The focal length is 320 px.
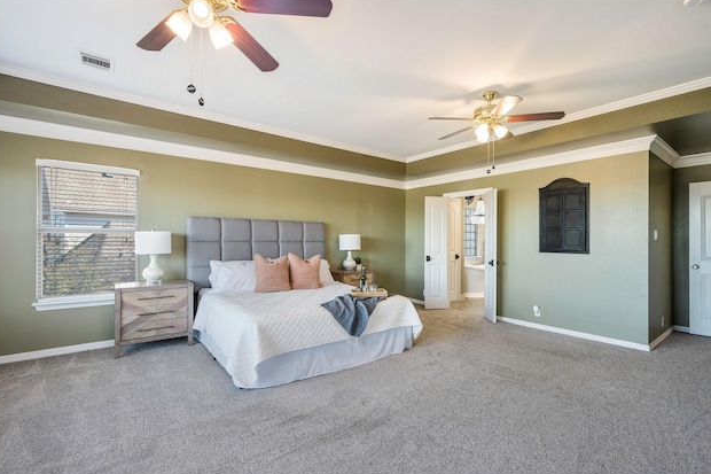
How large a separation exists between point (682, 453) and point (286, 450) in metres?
2.46

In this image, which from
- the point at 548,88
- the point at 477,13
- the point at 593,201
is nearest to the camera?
the point at 477,13

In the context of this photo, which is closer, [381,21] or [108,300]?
[381,21]

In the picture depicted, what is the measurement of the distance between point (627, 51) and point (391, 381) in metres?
3.41

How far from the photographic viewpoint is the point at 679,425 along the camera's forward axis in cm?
231

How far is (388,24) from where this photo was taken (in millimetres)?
2375

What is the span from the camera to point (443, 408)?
252 centimetres

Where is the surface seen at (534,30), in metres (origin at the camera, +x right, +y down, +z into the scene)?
(1.32, -1.52, 2.41)

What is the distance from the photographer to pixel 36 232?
3437 mm

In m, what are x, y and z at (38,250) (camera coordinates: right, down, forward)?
(-3.40, 0.15, 3.46)

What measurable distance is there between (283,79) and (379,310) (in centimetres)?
253

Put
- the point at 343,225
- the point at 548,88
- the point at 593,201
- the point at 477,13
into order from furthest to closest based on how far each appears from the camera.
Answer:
the point at 343,225 > the point at 593,201 > the point at 548,88 > the point at 477,13

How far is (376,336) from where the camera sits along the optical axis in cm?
352

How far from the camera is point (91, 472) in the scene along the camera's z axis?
179 centimetres

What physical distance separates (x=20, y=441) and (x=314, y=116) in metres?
3.85

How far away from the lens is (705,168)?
4597 millimetres

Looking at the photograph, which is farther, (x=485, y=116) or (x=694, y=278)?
(x=694, y=278)

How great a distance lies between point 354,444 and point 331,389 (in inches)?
30.2

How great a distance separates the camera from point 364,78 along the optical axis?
10.3 ft

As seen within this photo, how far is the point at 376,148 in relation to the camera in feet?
18.1

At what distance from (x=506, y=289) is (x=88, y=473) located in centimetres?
521

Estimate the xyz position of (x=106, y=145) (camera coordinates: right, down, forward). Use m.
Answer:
(-2.93, -1.07, 3.79)
